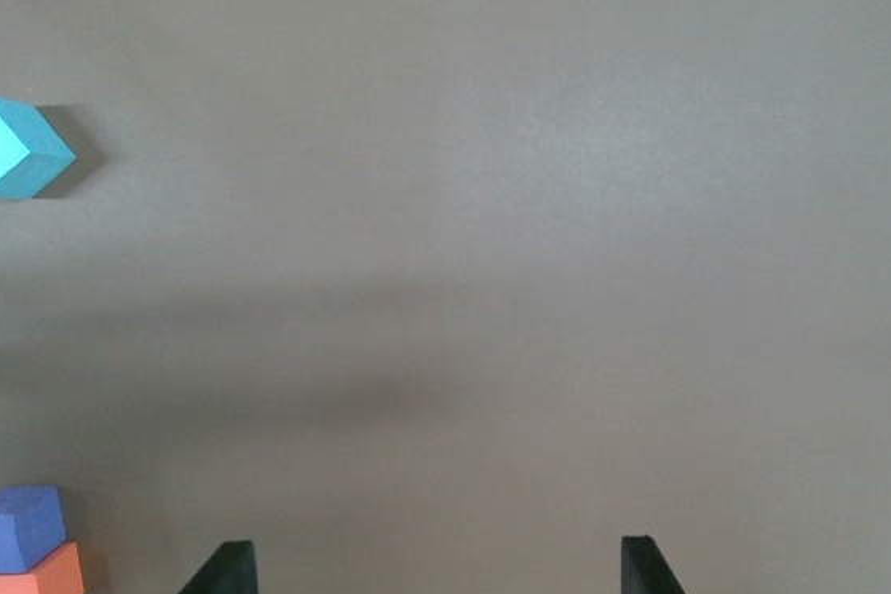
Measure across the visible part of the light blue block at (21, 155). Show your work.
True size ~ 8.1 cm
Opposite edges: (21, 102), (21, 197)
Size in the image = 197 - 102 = 95 px
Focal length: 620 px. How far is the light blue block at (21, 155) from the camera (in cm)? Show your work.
Distance = focal length * true size / size in the image = 620 * 8.1 / 95 = 52.9 cm
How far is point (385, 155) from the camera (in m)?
0.56
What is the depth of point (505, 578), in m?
0.64
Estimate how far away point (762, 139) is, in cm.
55.0
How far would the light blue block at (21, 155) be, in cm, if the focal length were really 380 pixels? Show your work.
Distance = focal length * true size / size in the image = 380 * 8.1 / 95 = 32.4 cm
